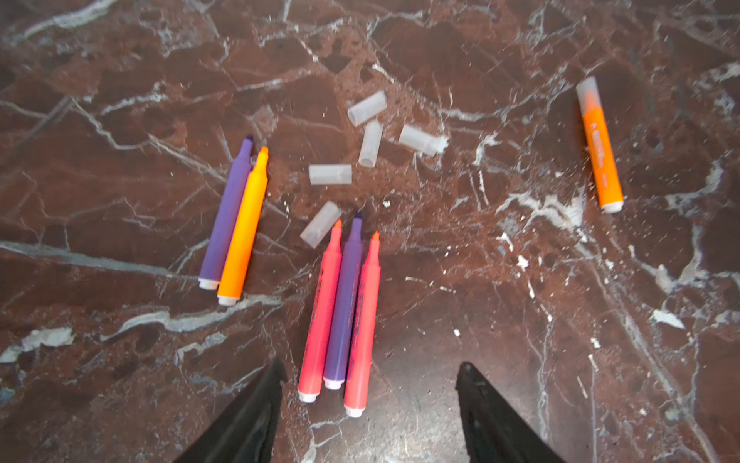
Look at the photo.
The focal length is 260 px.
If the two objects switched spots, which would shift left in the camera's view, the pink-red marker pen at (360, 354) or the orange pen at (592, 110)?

The orange pen.

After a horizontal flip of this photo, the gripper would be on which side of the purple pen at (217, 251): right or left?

Left.

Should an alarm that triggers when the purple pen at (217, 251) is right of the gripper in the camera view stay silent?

Yes.

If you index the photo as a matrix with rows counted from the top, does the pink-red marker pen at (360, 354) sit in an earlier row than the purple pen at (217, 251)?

No.

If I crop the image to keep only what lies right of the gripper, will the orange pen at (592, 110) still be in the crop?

Yes.

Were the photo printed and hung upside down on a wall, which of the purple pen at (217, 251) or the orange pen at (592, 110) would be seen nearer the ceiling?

The purple pen.

